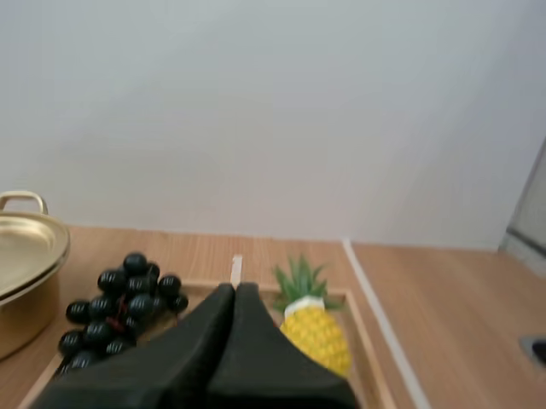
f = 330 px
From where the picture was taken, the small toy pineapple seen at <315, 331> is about 10 in away.
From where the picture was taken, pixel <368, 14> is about 15 in away.
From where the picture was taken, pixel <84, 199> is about 19 in away.
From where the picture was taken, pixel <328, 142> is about 18 in away.
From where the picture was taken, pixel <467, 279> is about 18 in away.
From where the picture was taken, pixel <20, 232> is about 13 in away.
